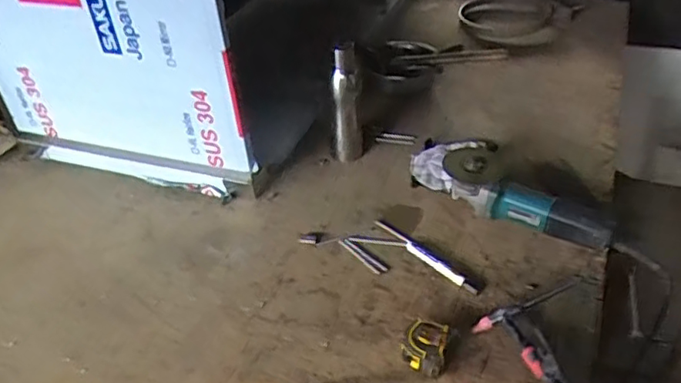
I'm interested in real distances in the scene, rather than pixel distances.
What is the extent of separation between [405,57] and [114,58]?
63.8cm

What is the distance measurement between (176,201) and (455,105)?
632 mm

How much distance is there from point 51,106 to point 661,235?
4.051ft

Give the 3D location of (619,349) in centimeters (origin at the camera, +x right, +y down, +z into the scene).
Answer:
(54.0, 30.5, 112.8)

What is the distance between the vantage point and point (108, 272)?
0.950 m

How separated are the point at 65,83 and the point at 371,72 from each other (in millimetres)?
622

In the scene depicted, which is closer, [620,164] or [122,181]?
[122,181]

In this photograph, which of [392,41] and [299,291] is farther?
[392,41]

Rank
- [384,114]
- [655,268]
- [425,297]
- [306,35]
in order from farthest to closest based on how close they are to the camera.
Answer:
[306,35] → [384,114] → [655,268] → [425,297]

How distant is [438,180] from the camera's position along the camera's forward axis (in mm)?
1085

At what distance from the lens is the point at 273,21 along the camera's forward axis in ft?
5.116

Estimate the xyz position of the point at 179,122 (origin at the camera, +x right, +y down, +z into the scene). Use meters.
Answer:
(-0.284, -0.122, 1.031)

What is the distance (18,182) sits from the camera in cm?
116.7

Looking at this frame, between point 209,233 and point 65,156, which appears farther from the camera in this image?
point 65,156

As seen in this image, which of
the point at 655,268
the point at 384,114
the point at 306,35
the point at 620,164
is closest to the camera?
the point at 655,268

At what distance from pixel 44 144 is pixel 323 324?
0.758 m

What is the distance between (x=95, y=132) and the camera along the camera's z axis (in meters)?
1.134

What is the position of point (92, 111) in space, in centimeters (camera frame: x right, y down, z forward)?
(-46.6, -15.1, 110.3)

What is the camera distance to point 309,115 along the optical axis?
1353mm

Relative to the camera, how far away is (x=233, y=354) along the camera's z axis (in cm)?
81.2

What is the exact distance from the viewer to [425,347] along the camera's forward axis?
2.559ft

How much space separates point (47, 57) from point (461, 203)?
788mm

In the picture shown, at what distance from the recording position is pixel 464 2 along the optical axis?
1.729 meters
